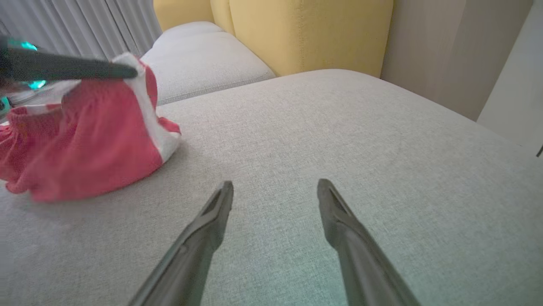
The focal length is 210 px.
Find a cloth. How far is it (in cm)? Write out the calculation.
Pixel: (93, 140)
Edge pixels: (59, 91), (109, 191)
Span in the image = sqrt((109 - 59)^2 + (191 - 91)^2) = 112 px
Real span ≈ 9.8 cm
Distance = focal length * real span / span in the image = 210 * 9.8 / 112 = 18.4 cm
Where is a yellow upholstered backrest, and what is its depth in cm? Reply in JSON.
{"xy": [305, 34], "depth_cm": 55.0}
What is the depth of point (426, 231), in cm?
16.2
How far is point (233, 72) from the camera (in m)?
0.620
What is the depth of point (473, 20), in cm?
44.8
